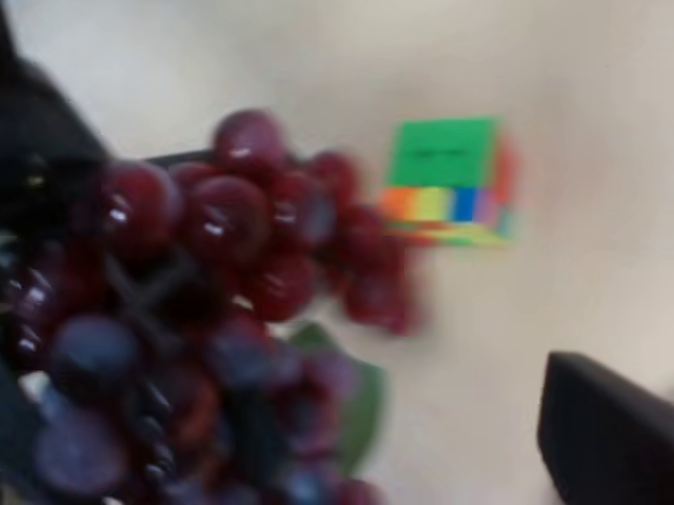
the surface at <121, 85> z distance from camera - 51 cm.
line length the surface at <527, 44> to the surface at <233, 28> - 22 cm.
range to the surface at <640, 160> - 31 cm.
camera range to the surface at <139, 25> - 52 cm.
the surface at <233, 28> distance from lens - 46 cm.
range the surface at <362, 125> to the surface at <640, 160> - 16 cm.
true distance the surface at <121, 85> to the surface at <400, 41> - 24 cm.
